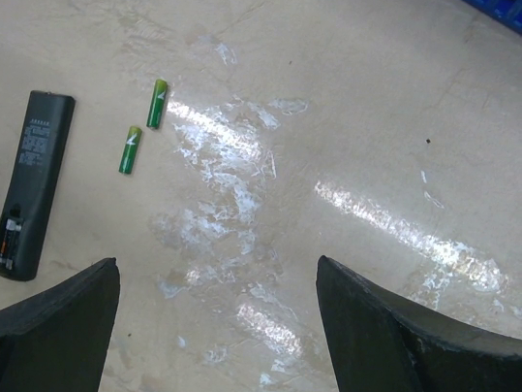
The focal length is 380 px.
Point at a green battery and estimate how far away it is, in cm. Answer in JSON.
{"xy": [159, 97], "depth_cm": 34.0}
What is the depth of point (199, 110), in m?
0.335
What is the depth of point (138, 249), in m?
0.344
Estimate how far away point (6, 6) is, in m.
0.399
